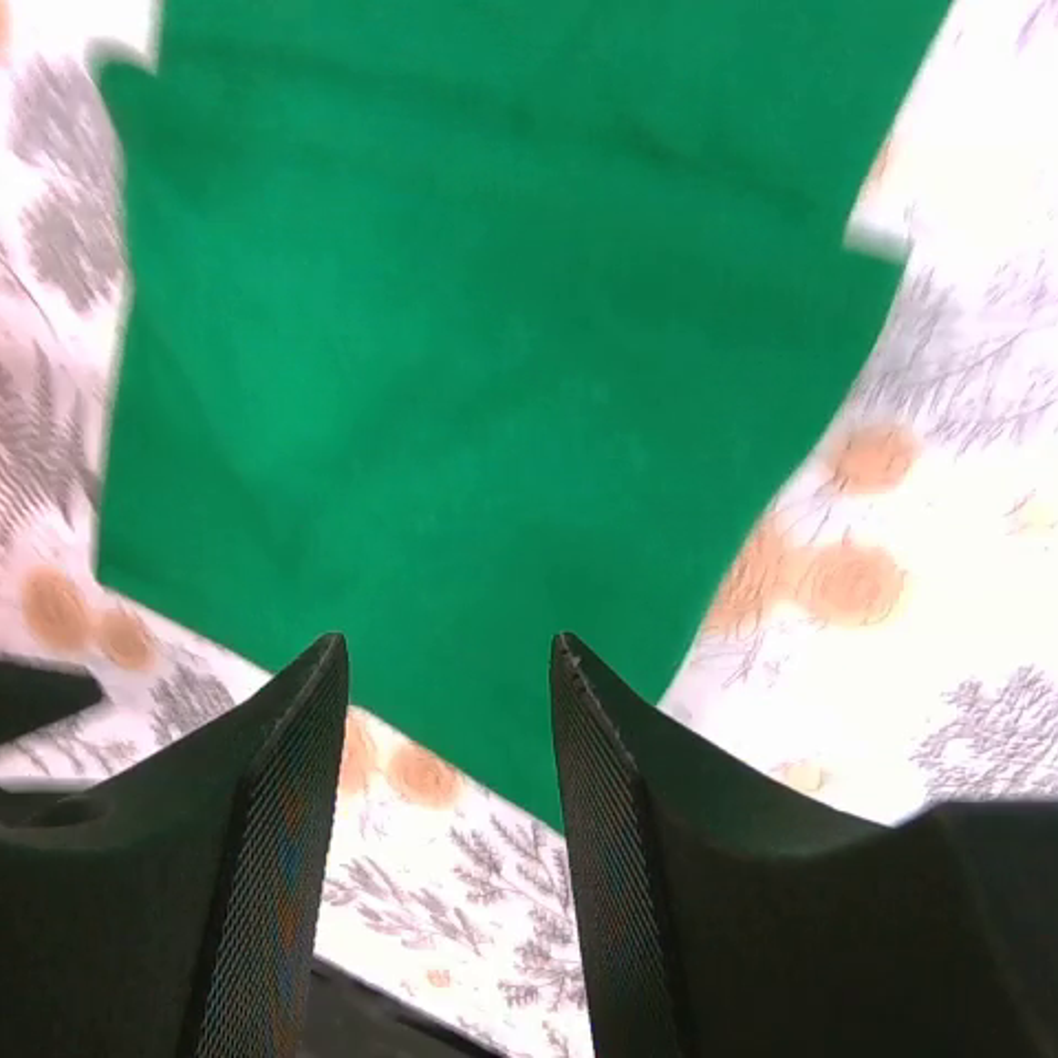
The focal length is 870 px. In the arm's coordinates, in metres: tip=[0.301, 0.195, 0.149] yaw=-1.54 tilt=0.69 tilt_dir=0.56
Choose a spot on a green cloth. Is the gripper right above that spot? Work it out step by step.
Green cloth: pixel (501, 309)
Going straight down, the gripper lands at: (620, 487)
Gap right in the picture ≈ -0.039 m
Gap up in the picture ≈ 0.053 m
Picture right, in the arm's axes = (cos(yaw), sin(yaw)) = (cos(-1.54), sin(-1.54)) = (0.031, -1.000)
Picture up, in the arm's axes = (-sin(yaw), cos(yaw)) = (1.000, 0.031)
Move = gap right × picture right + gap up × picture up = -0.039 × (0.031, -1.000) + 0.053 × (1.000, 0.031) = (0.052, 0.041) m
Target = tip + move = (0.301, 0.195) + (0.052, 0.041) = (0.353, 0.236) m
Length of the move = √(0.052² + 0.041²) = 0.066 m
Lined up (within 0.02 m)? 0.066 ≥ 0.02, so no
